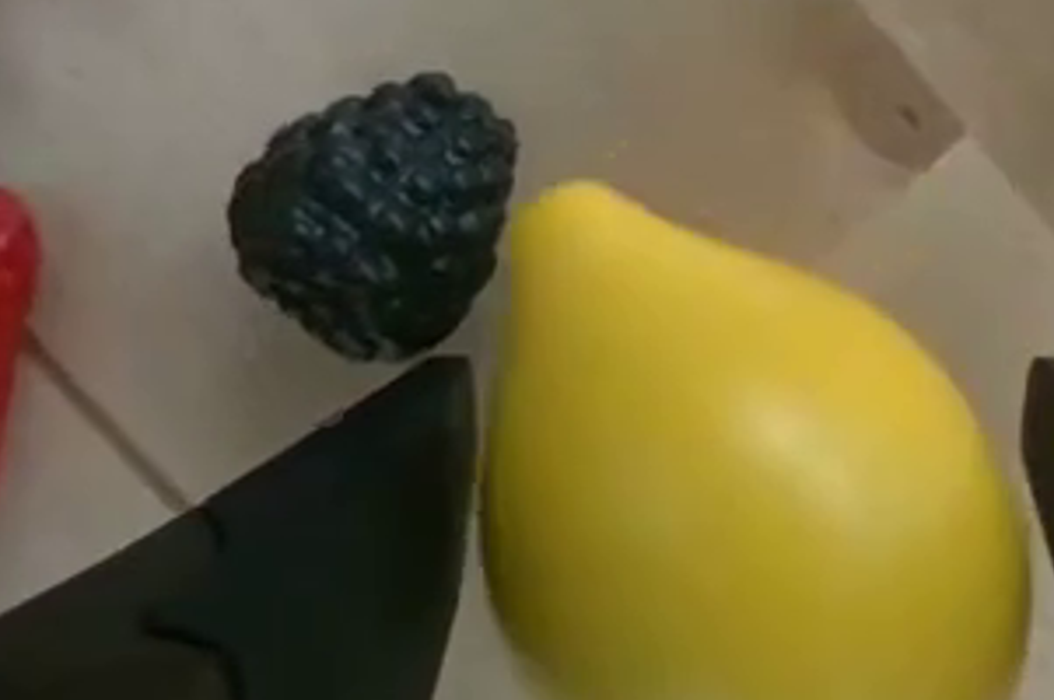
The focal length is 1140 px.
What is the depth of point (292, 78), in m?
0.114
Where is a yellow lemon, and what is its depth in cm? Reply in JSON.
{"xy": [761, 554], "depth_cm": 8.3}
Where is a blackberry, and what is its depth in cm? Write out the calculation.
Location: (379, 180)
Opposite edges: (295, 321), (467, 91)
Span in the image = sqrt((467 - 295)**2 + (321 - 91)**2) = 287 px
Real span ~ 2.6 cm
Depth = focal length * real span / span in the image = 1140 * 2.6 / 287 = 10.3 cm
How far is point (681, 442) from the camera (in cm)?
8.6
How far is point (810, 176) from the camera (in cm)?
11.7
